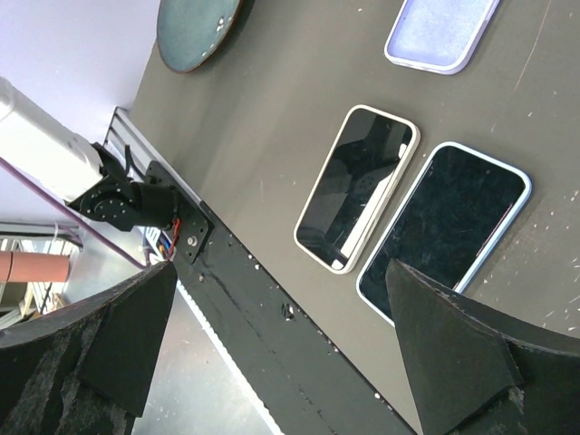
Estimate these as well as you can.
measured depth of the phone at pixel [375, 142] (millimeters):
318
the phone at pixel [375, 142] span (millimeters):
151
further back: the case at pixel [436, 33] or the round teal plate at pixel [192, 26]:
round teal plate
